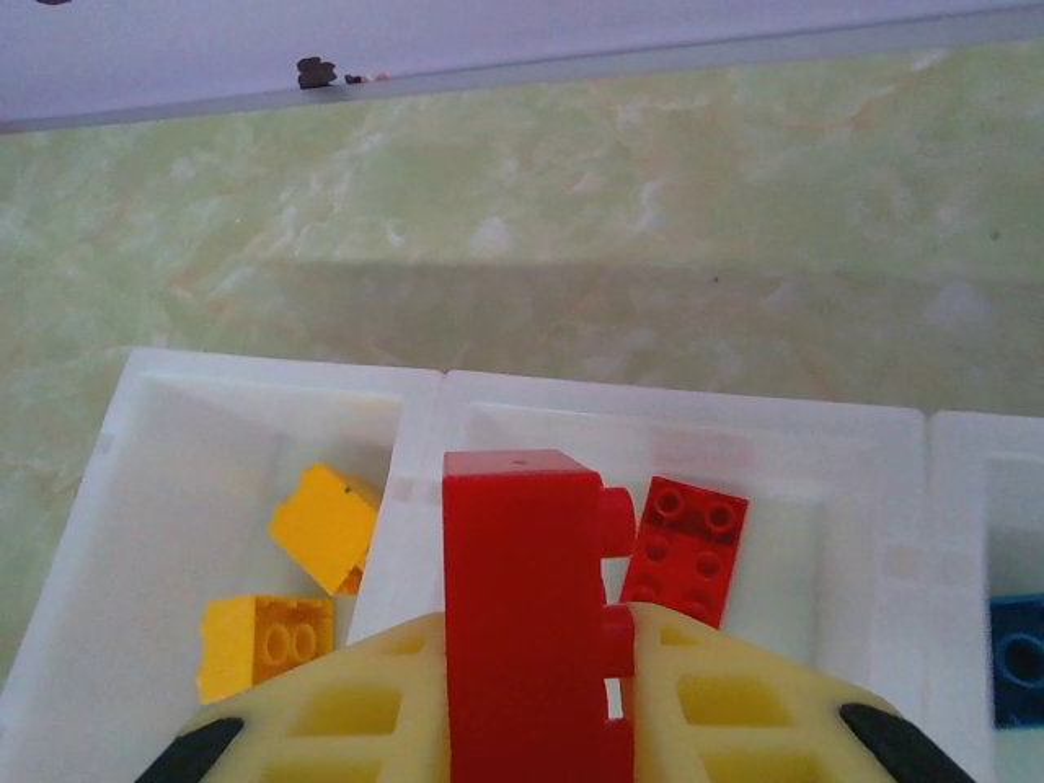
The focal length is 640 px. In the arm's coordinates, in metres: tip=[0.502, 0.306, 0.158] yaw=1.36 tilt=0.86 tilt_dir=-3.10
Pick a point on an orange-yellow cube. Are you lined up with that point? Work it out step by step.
Orange-yellow cube: at (258, 637)
Spot straight below the gripper: (538, 641)
Error right in the image ~ -0.120 m
Error up in the image ~ 0.004 m
Image right, in the arm's axes = (cos(yaw), sin(yaw)) = (cos(1.36), sin(1.36)) = (0.209, 0.978)
Image up, in the arm's axes = (-sin(yaw), cos(yaw)) = (-0.978, 0.209)
Move = error right * image right + error up * image up = -0.120 * (0.209, 0.978) + 0.004 * (-0.978, 0.209) = (-0.029, -0.117) m
Target = tip + move = (0.502, 0.306) + (-0.029, -0.117) = (0.473, 0.189) m
Length of the move = sqrt((-0.029)**2 + (-0.117)**2) = 0.121 m
Lined up (within 0.02 m)? 0.121 >= 0.02, so no
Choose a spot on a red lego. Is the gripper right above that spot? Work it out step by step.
Red lego: at (682, 558)
Spot straight below the gripper: (538, 641)
Error right in the image ~ 0.014 m
Error up in the image ~ 0.025 m
Image right, in the arm's axes = (cos(yaw), sin(yaw)) = (cos(1.36), sin(1.36)) = (0.209, 0.978)
Image up, in the arm's axes = (-sin(yaw), cos(yaw)) = (-0.978, 0.209)
Move = error right * image right + error up * image up = 0.014 * (0.209, 0.978) + 0.025 * (-0.978, 0.209) = (-0.022, 0.019) m
Target = tip + move = (0.502, 0.306) + (-0.022, 0.019) = (0.480, 0.325) m
Length of the move = sqrt((-0.022)**2 + 0.019**2) = 0.029 m
Lined up (within 0.02 m)? 0.029 >= 0.02, so no
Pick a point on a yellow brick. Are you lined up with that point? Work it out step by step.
Yellow brick: at (323, 526)
Spot straight below the gripper: (538, 641)
Error right in the image ~ -0.108 m
Error up in the image ~ 0.041 m
Image right, in the arm's axes = (cos(yaw), sin(yaw)) = (cos(1.36), sin(1.36)) = (0.209, 0.978)
Image up, in the arm's axes = (-sin(yaw), cos(yaw)) = (-0.978, 0.209)
Move = error right * image right + error up * image up = -0.108 * (0.209, 0.978) + 0.041 * (-0.978, 0.209) = (-0.063, -0.097) m
Target = tip + move = (0.502, 0.306) + (-0.063, -0.097) = (0.439, 0.209) m
Length of the move = sqrt((-0.063)**2 + (-0.097)**2) = 0.116 m
Lined up (within 0.02 m)? 0.116 >= 0.02, so no
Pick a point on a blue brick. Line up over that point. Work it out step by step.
Blue brick: at (1017, 619)
Spot straight below the gripper: (538, 641)
Error right in the image ~ 0.102 m
Error up in the image ~ 0.003 m
Image right, in the arm's axes = (cos(yaw), sin(yaw)) = (cos(1.36), sin(1.36)) = (0.209, 0.978)
Image up, in the arm's axes = (-sin(yaw), cos(yaw)) = (-0.978, 0.209)
Move = error right * image right + error up * image up = 0.102 * (0.209, 0.978) + 0.003 * (-0.978, 0.209) = (0.018, 0.100) m
Target = tip + move = (0.502, 0.306) + (0.018, 0.100) = (0.520, 0.406) m
Length of the move = sqrt(0.018**2 + 0.100**2) = 0.102 m
Lined up to begin with (within 0.02 m)? 0.102 >= 0.02, so no
